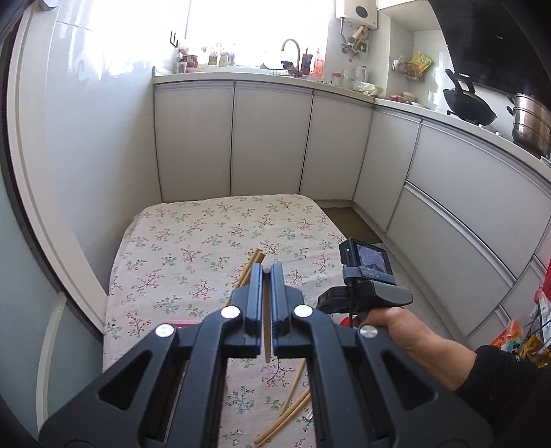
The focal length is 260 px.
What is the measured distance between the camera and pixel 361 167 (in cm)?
119.7

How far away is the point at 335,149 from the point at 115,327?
1210 millimetres

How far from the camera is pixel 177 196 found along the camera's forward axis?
1083 mm

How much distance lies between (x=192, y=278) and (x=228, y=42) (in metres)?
1.554

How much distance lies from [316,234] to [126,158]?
0.684 metres

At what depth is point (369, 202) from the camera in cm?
115.8

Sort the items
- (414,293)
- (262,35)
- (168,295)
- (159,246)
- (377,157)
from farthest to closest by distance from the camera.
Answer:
1. (262,35)
2. (377,157)
3. (414,293)
4. (159,246)
5. (168,295)

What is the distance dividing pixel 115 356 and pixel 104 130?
22.02 inches

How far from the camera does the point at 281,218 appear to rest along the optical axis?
24.71 inches

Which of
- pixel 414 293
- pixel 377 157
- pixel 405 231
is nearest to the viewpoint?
pixel 414 293

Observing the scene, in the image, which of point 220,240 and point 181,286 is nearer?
point 181,286

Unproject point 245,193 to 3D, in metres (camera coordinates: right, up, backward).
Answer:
(-0.108, 0.126, -1.152)

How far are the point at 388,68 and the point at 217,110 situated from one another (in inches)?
49.45

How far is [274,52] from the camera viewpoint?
1075 millimetres

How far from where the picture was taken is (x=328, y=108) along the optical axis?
971mm

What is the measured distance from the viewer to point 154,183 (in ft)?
3.080

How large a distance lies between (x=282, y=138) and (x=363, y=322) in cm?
96.0

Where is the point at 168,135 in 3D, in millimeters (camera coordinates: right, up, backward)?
(-472, 393, -904)

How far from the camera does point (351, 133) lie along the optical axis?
1.065 m

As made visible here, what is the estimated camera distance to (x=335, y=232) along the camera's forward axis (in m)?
0.595

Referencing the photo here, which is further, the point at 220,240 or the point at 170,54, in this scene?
the point at 170,54

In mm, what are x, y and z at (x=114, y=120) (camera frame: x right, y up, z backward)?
(-468, 297, -484)
